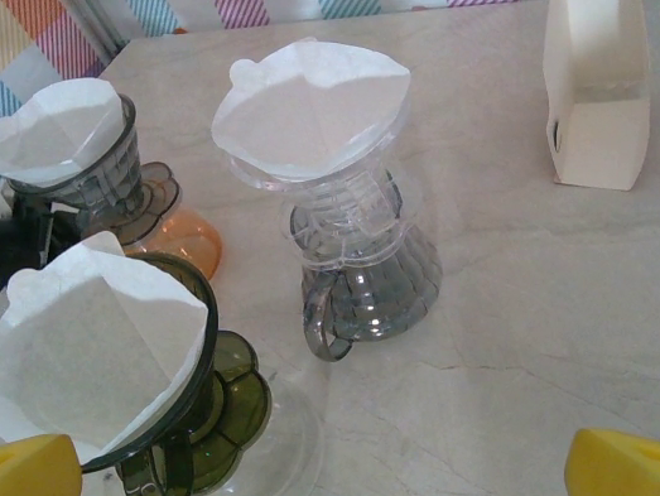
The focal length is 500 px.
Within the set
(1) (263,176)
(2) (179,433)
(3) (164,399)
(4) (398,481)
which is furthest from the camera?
(4) (398,481)

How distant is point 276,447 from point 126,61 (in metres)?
0.711

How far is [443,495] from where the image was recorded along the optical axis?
29.7 cm

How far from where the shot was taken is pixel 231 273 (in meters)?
0.458

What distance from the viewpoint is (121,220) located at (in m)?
0.376

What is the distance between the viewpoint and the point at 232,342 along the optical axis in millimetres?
283

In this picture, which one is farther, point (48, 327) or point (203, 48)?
point (203, 48)

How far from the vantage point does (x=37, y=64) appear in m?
0.793

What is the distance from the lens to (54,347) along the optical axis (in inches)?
9.05

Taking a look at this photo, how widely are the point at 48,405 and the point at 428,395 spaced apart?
23.2cm

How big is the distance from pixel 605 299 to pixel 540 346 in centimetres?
5.7

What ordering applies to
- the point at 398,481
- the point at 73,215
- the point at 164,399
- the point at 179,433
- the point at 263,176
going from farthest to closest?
the point at 73,215
the point at 398,481
the point at 263,176
the point at 179,433
the point at 164,399

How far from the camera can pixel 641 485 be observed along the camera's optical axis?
74mm

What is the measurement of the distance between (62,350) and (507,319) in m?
0.285

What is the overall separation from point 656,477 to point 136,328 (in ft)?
0.749

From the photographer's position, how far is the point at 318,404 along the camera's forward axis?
35.5 centimetres

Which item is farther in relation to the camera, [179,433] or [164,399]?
[179,433]

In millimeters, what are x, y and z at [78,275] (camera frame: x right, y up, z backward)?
(-122, -13, -235)

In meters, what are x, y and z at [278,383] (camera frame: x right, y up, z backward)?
(-0.040, -0.103, -0.374)

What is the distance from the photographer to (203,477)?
23.9 centimetres

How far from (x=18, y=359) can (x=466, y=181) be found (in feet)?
1.201

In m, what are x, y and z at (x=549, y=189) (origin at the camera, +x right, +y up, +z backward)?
(0.181, 0.047, -0.417)

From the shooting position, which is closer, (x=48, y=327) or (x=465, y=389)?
(x=48, y=327)
